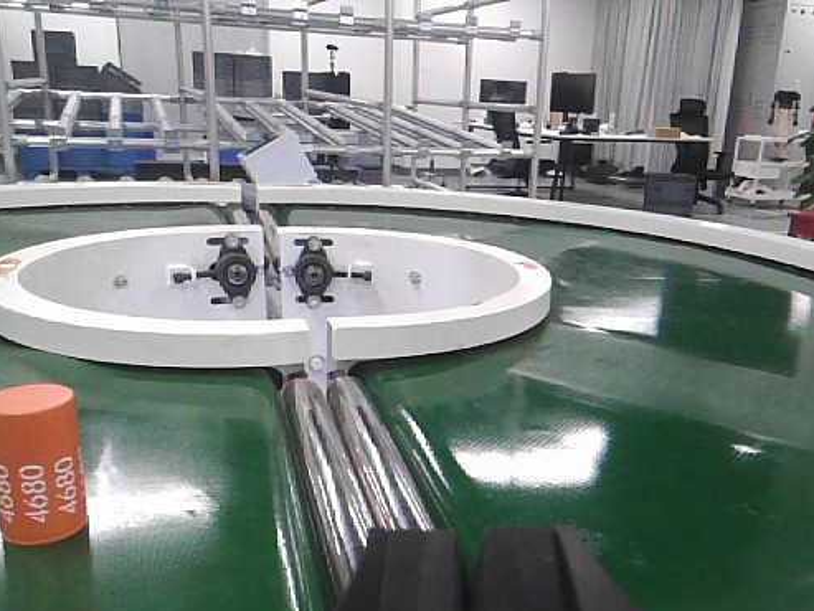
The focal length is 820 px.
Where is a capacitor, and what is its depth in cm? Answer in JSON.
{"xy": [33, 466], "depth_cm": 42.9}
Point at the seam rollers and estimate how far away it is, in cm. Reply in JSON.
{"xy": [337, 473], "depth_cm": 54.2}
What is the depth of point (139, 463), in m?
0.542
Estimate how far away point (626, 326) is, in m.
0.931
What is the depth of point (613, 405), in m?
0.686
